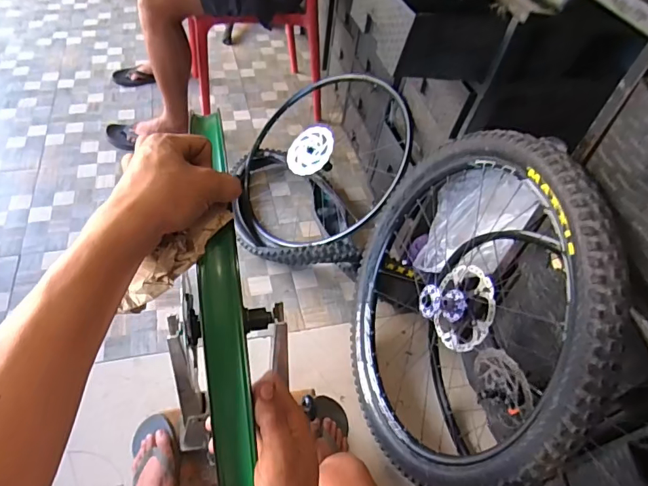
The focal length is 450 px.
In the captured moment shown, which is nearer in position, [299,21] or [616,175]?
[616,175]

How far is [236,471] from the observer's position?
1.200 feet

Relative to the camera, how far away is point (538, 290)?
0.866 metres

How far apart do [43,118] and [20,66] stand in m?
0.451

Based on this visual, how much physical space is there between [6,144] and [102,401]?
1132mm

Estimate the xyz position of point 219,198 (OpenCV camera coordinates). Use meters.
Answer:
(-0.084, -0.036, 0.355)

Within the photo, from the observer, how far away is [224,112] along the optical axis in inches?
72.87

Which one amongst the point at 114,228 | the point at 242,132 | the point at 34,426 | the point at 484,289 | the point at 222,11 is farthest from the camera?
the point at 242,132

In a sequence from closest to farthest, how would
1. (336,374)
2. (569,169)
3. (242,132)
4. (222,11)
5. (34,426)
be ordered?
(34,426) < (569,169) < (336,374) < (222,11) < (242,132)

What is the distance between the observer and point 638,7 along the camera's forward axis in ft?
2.077

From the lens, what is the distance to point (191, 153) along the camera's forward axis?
37.3 cm

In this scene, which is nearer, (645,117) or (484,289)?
(645,117)

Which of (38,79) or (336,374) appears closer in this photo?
(336,374)

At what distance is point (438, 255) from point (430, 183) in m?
0.175

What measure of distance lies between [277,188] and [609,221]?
3.645 ft

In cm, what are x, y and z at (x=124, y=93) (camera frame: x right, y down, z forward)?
(-86.1, -64.2, 186.9)

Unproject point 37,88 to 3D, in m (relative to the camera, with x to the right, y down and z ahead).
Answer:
(-1.235, -0.669, 1.843)

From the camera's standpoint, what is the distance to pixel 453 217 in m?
1.065

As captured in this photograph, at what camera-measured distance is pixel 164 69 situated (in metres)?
1.446

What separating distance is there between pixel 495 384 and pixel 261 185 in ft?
3.335

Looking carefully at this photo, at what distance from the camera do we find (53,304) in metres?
0.251

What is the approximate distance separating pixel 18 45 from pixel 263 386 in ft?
8.028

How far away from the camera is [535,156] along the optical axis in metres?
0.761
